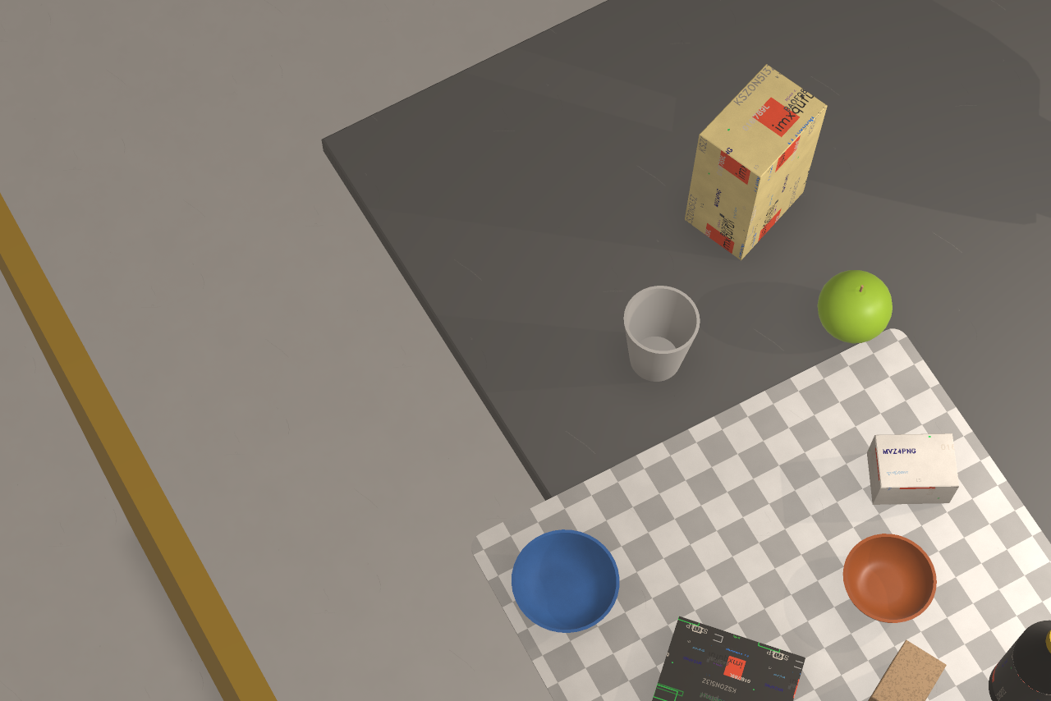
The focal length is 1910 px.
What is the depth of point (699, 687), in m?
1.706
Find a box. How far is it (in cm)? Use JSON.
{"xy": [754, 161], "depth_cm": 177.6}
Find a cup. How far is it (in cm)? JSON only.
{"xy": [659, 331], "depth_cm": 186.6}
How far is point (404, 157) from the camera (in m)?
1.964
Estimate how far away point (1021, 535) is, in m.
1.790
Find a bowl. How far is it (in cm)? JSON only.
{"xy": [565, 581], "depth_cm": 176.2}
